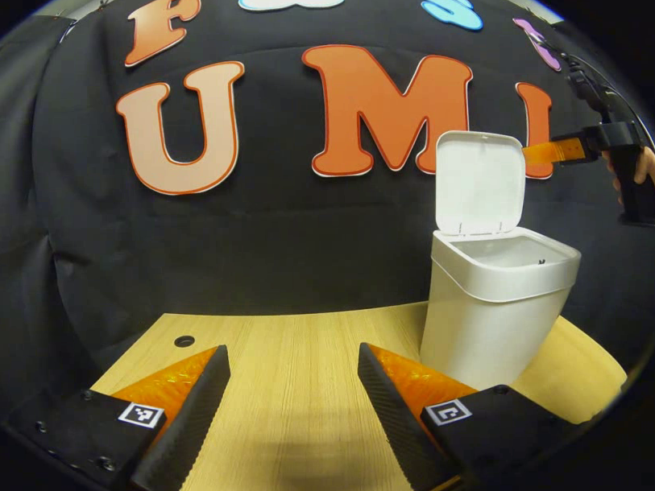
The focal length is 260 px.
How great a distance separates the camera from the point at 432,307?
0.405m

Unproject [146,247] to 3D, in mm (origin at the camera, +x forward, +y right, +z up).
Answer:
(461, -392, -7)

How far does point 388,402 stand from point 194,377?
0.088 metres

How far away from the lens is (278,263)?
0.513 m

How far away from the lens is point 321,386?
15.62 inches

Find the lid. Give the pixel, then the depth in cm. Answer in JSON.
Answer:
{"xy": [478, 182], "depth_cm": 37.9}

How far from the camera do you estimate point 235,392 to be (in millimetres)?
370

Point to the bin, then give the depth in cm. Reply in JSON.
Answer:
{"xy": [491, 315], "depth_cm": 25.3}

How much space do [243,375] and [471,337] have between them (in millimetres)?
397

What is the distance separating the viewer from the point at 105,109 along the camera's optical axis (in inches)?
12.35

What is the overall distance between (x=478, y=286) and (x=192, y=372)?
283 mm

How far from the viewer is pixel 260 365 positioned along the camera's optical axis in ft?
1.470

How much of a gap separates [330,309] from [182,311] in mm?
371

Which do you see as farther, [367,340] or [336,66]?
[367,340]

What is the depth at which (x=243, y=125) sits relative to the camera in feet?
1.279

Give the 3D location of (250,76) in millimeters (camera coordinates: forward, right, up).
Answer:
(356, -125, 346)

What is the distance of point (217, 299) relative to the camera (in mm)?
541

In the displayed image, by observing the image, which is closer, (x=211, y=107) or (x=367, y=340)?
(x=211, y=107)

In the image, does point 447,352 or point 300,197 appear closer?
point 447,352
